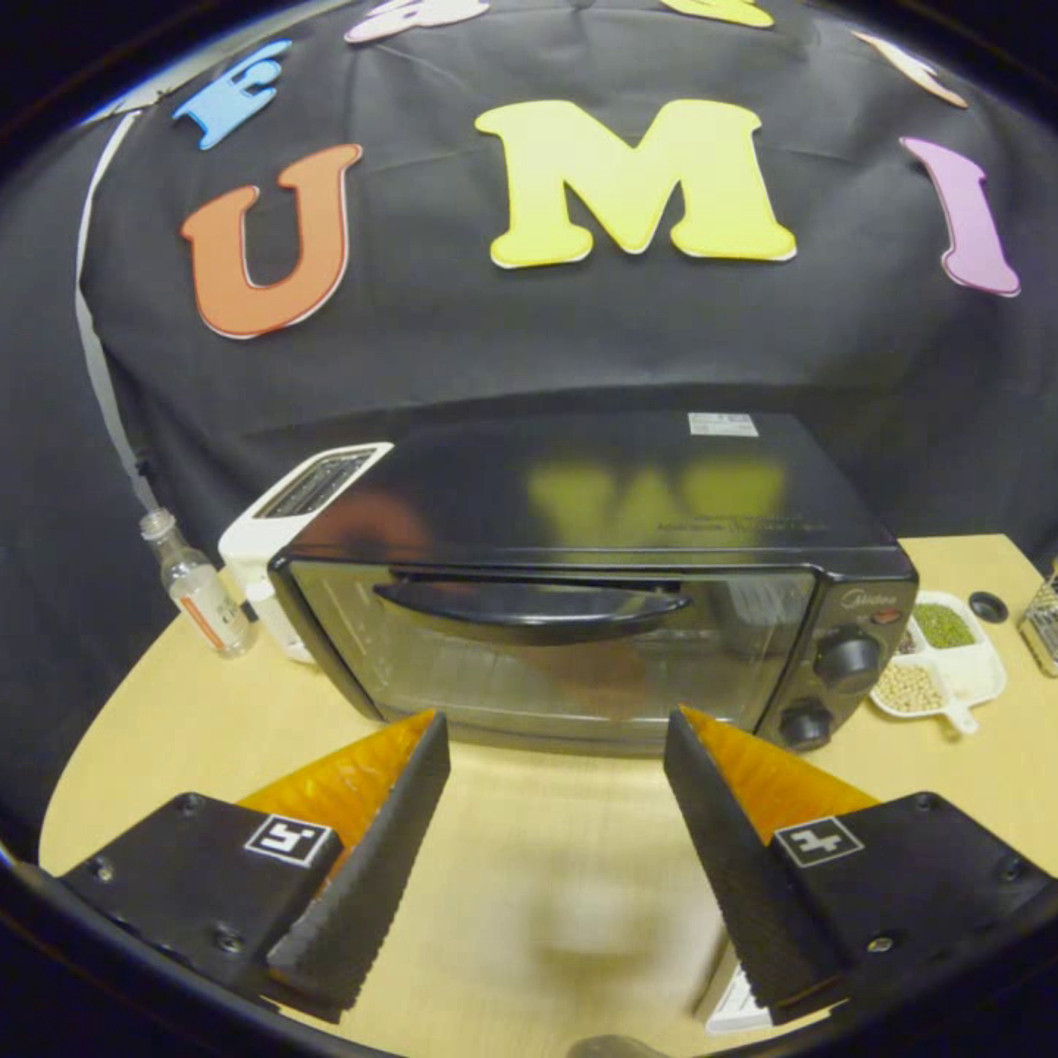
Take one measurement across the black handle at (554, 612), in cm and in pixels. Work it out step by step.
Real span: about 10.9 cm
Endpoints: (405, 610), (664, 615)
Apparent span = sqrt((664 - 405)^2 + (615 - 610)^2) = 259 px
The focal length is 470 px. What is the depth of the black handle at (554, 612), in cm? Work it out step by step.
Depth = focal length * real span / apparent span = 470 * 10.9 / 259 = 19.8 cm
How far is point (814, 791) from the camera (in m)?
0.09
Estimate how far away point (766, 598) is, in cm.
18.8
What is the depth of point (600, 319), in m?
0.48
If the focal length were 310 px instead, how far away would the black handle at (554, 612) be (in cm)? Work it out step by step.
Depth = focal length * real span / apparent span = 310 * 10.9 / 259 = 13.0 cm
